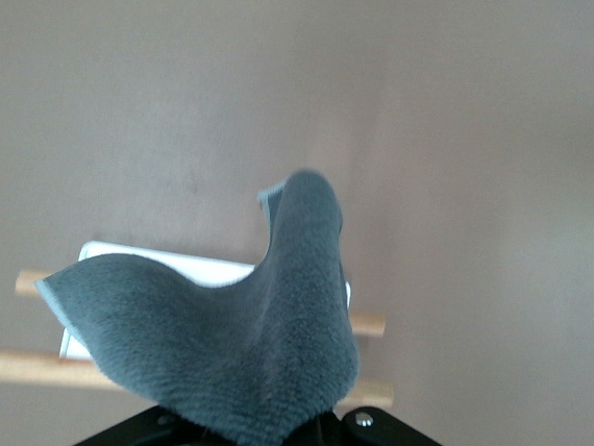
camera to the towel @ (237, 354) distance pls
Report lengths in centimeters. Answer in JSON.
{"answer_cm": 12.9}
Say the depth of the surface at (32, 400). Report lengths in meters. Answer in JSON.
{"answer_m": 0.332}
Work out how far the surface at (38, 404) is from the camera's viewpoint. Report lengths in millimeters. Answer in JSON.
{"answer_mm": 332}
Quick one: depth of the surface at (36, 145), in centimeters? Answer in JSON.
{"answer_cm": 34.4}
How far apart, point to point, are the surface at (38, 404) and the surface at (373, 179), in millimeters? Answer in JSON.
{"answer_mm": 350}
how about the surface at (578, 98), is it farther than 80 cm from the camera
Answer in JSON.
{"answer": false}
